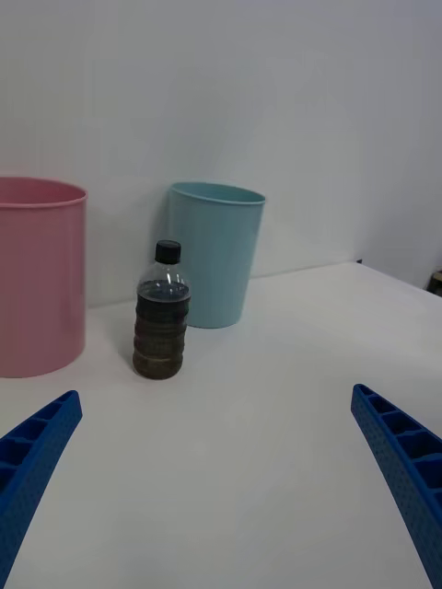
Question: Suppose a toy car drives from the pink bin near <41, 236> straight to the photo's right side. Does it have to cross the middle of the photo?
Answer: yes

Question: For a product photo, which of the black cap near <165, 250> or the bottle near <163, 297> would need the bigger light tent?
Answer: the bottle

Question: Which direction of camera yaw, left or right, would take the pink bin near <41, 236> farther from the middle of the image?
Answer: right

